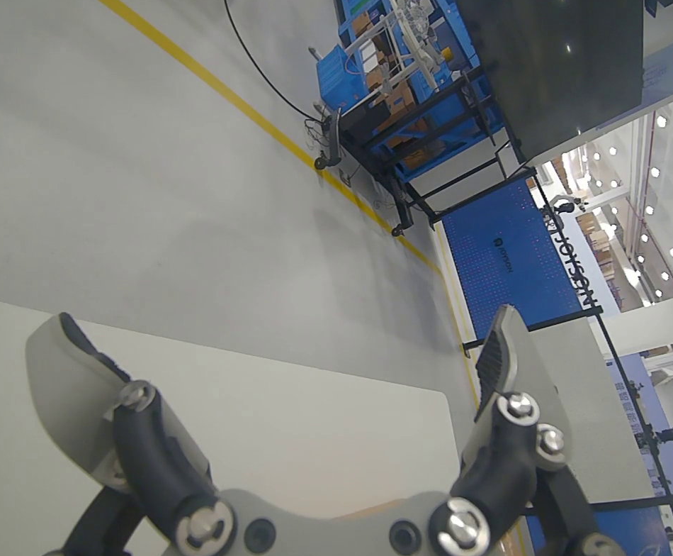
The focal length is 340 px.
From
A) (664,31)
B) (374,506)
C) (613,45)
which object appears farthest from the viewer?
(664,31)

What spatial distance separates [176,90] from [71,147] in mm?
592

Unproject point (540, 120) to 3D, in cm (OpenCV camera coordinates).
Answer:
(137.2, -105.8, 228.6)

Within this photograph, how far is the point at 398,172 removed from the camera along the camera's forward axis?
319.0 cm

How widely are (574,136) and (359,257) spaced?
1835 millimetres

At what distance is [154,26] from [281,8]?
1.810m

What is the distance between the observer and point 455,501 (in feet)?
0.192

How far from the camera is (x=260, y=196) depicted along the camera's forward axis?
1.573m

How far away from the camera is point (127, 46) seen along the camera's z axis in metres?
1.231

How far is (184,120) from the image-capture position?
52.96 inches

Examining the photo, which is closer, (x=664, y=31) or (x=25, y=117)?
(x=25, y=117)

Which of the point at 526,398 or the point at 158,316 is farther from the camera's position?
the point at 158,316

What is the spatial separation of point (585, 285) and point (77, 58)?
342.9 centimetres

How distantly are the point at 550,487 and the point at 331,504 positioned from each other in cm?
43.8

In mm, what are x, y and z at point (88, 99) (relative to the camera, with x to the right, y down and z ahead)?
(-761, -549, 1024)

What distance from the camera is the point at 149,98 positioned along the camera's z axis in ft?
4.049

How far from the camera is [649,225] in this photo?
488.8 cm

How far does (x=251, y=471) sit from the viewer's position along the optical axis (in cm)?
35.6

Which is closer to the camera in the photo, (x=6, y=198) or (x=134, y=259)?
(x=6, y=198)

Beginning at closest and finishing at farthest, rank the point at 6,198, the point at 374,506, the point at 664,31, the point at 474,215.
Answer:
the point at 374,506 < the point at 6,198 < the point at 664,31 < the point at 474,215

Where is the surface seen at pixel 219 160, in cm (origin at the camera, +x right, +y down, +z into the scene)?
(-48.7, -49.0, 143.2)

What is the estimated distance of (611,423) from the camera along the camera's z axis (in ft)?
7.713

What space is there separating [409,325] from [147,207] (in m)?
1.822
